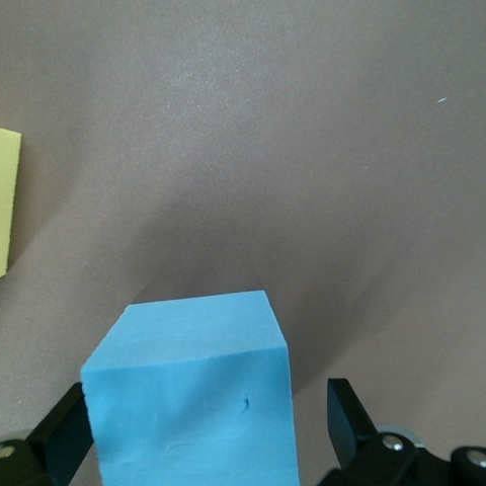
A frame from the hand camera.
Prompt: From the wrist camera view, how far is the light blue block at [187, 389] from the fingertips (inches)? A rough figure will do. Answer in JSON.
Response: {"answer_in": 2}

